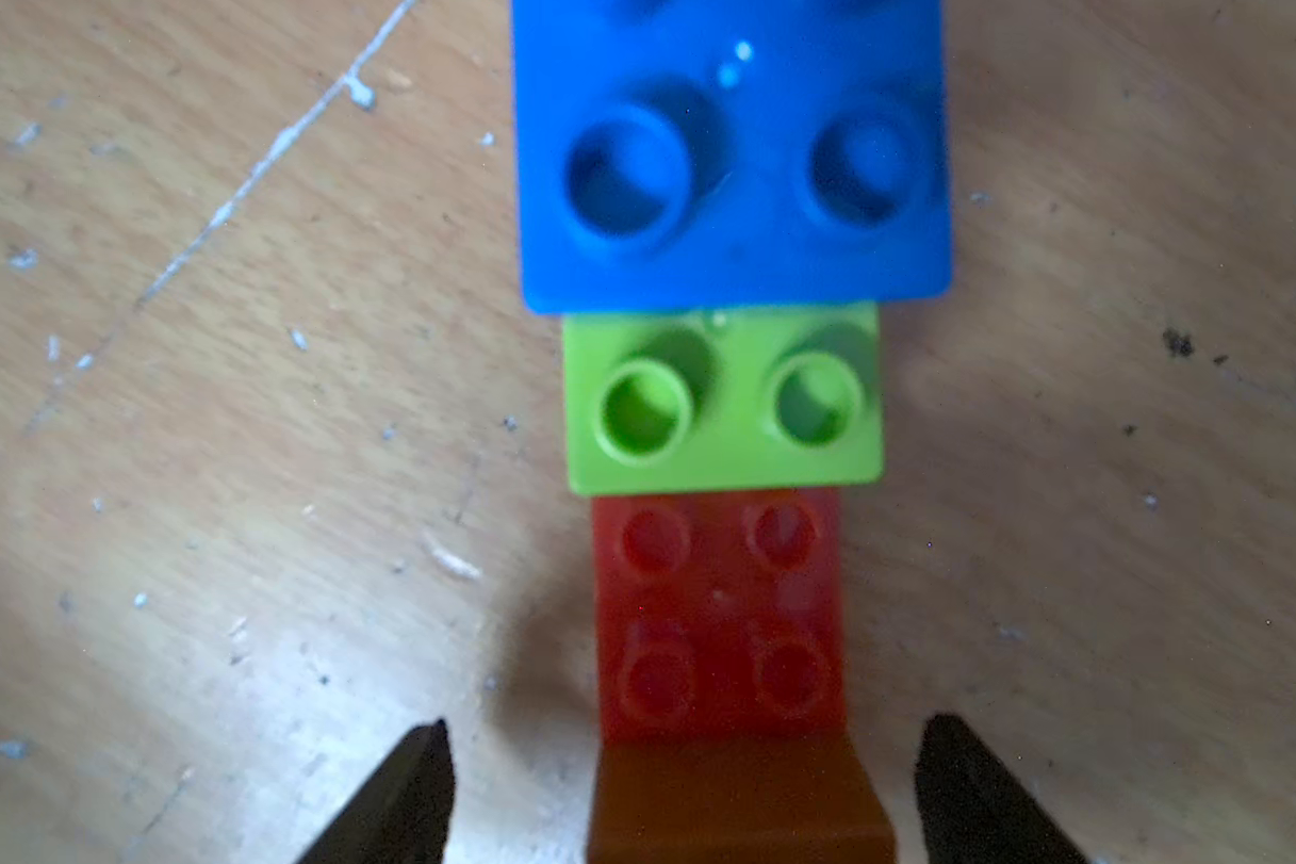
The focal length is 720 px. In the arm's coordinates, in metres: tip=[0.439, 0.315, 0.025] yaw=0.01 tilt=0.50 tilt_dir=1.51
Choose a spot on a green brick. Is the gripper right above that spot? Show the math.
Green brick: at (728, 400)
Going straight down, the gripper lands at: (667, 761)
Gap right in the image ≈ 0.004 m
Gap up in the image ≈ 0.046 m
Image right, in the arm's axes = (cos(yaw), sin(yaw)) = (cos(0.01), sin(0.01)) = (1.000, 0.010)
Image up, in the arm's axes = (-sin(yaw), cos(yaw)) = (-0.010, 1.000)
Move = gap right × image right + gap up × image up = 0.004 × (1.000, 0.010) + 0.046 × (-0.010, 1.000) = (0.004, 0.046) m
Goal = tip + move = (0.439, 0.315) + (0.004, 0.046) = (0.443, 0.361) m
Distance to move = √(0.004² + 0.046²) = 0.046 m
Lined up (within 0.02 m)? 0.046 ≥ 0.02, so no
